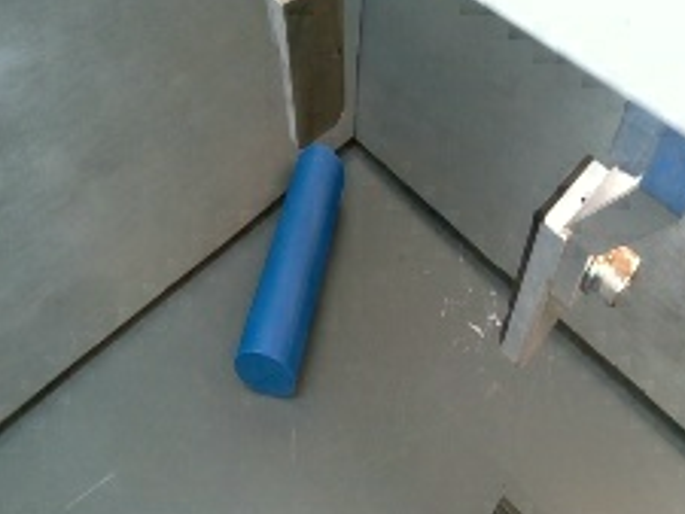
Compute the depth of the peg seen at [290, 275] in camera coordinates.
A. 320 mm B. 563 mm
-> A
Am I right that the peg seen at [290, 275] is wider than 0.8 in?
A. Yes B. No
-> A
